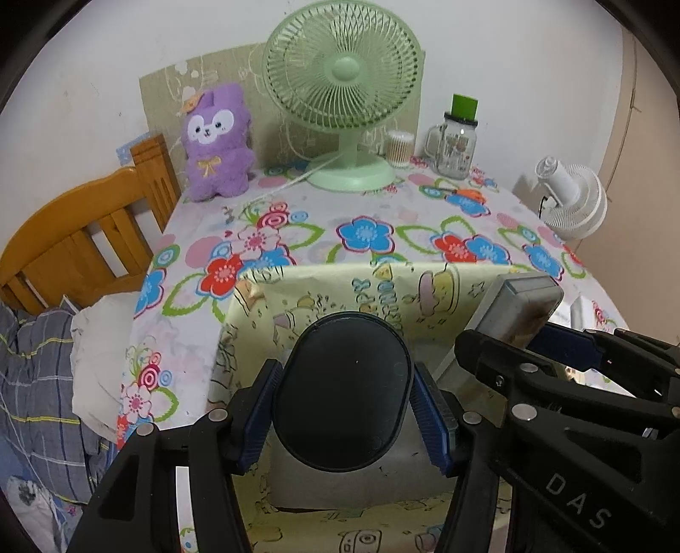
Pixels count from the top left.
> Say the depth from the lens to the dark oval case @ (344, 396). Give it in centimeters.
10.2 centimeters
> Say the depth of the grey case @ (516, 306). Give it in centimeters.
8.8 centimeters
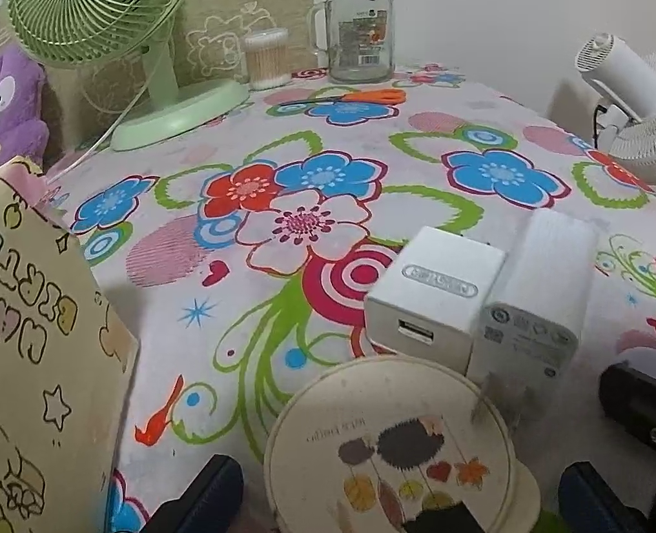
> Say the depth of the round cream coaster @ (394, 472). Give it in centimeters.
9.7 centimeters
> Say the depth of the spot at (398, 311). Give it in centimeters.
12.5 centimeters
